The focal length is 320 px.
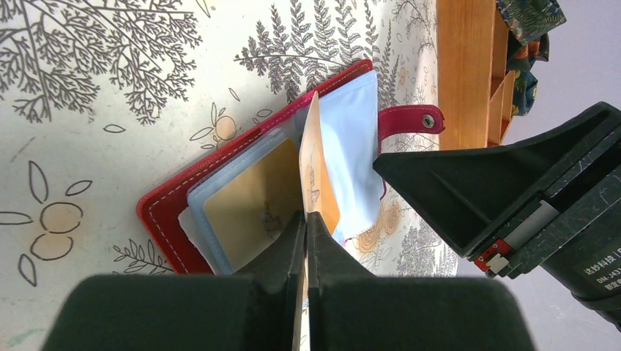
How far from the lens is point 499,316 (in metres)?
0.03

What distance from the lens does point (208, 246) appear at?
0.382ft

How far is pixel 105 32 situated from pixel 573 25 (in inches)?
28.63

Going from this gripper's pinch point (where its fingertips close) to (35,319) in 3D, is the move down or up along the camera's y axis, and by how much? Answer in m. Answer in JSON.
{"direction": "down", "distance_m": 0.020}

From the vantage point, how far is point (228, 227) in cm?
12.1

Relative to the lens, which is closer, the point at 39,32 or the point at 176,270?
the point at 39,32

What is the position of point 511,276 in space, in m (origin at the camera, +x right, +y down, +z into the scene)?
(0.103, 0.050, 0.162)

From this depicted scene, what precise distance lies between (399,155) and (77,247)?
6.68 inches

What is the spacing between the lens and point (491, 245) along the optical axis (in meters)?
0.17

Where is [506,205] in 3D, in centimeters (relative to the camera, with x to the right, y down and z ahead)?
(10.6, 1.4, 17.1)

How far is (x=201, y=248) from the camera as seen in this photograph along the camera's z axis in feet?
0.38

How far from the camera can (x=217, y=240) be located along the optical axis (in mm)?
117

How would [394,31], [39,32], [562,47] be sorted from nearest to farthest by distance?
[39,32]
[394,31]
[562,47]

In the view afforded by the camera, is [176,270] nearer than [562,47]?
Yes

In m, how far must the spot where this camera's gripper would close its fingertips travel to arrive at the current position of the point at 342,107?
0.07

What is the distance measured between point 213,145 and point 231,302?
99 mm

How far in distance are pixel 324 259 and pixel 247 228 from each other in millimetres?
50

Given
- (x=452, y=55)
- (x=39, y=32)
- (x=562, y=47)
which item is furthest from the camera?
(x=562, y=47)

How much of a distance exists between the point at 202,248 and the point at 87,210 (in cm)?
3.8

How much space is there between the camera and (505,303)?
0.03 m

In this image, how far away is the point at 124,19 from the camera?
0.301 feet

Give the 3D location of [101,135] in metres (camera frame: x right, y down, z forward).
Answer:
(-0.062, -0.013, 0.091)

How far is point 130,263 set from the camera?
0.10m

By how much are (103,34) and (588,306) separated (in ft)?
0.80

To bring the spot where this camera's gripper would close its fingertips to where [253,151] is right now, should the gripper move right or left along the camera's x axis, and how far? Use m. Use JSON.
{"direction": "left", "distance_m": 0.022}

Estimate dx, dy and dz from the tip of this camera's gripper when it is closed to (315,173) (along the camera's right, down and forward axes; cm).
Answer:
(0.4, -2.1, 0.3)

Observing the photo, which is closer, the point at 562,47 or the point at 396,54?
the point at 396,54
